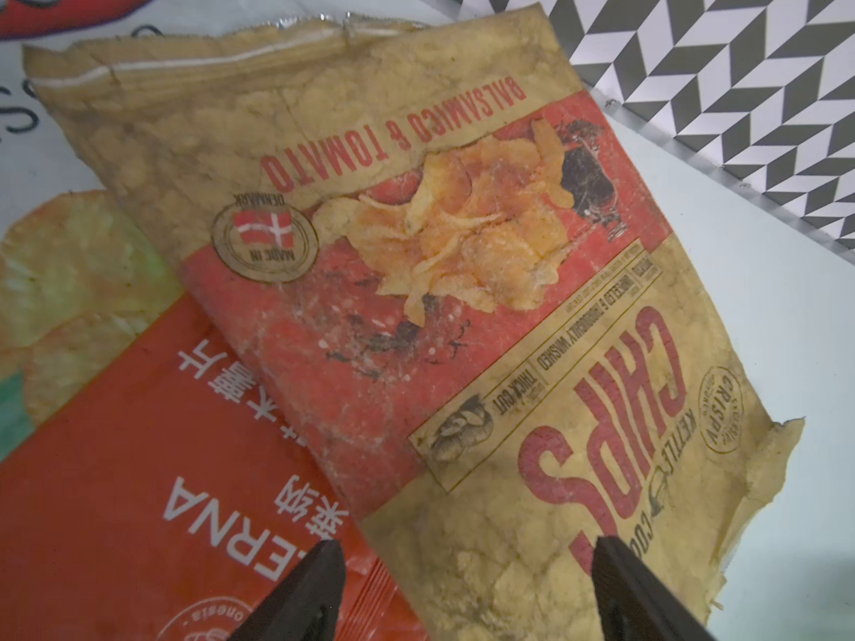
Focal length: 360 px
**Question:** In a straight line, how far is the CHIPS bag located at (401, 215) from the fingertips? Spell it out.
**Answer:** ten centimetres

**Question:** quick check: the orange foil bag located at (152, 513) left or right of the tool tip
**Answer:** left

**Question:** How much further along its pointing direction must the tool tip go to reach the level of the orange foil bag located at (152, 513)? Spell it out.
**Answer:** one centimetre

